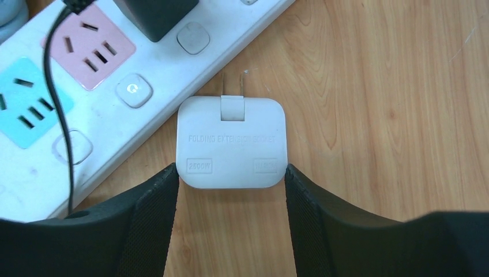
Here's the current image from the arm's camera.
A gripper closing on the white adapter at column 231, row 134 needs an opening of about 6.4 centimeters.
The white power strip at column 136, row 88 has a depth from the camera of 12.7 centimeters.
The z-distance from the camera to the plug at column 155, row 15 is 10.7 centimeters.
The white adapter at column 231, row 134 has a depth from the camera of 14.4 centimeters.
